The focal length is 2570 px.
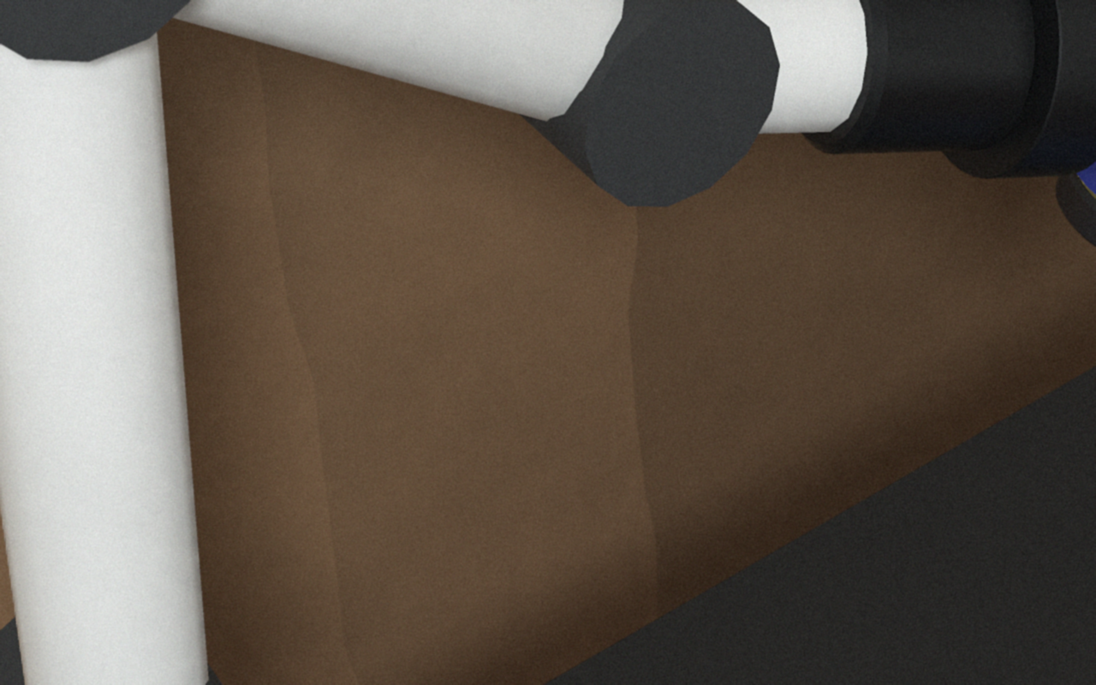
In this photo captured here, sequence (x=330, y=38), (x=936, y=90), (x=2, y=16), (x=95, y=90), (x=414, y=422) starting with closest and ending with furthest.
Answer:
(x=2, y=16), (x=95, y=90), (x=330, y=38), (x=936, y=90), (x=414, y=422)

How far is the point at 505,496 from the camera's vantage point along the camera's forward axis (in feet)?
4.29

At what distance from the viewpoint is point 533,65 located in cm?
69.5

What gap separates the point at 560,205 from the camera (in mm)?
1223

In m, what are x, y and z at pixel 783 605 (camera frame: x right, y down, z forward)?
(0.091, 0.102, 0.993)

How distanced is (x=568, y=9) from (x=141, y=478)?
0.17m

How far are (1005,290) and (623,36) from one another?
80.7cm

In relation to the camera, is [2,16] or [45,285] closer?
[2,16]

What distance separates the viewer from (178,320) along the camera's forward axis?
659mm

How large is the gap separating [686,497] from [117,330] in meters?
0.79

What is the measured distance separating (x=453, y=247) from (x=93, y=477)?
0.55 metres

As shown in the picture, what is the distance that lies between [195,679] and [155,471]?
83 millimetres

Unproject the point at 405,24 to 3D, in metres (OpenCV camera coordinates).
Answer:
(-0.036, -0.081, 0.653)

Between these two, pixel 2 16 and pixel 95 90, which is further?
pixel 95 90

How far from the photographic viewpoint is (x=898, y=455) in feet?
4.92

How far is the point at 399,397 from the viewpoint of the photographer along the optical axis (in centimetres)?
122.5

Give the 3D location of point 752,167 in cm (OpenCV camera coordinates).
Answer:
(10.2, -8.8, 129.1)

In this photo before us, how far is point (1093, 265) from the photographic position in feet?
4.98

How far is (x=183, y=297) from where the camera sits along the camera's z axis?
43.82 inches

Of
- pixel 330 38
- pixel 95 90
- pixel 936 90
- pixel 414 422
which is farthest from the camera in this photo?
pixel 414 422

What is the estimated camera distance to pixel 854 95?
766mm

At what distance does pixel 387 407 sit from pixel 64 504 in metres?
0.57

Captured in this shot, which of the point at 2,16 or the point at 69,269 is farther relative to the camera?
the point at 69,269
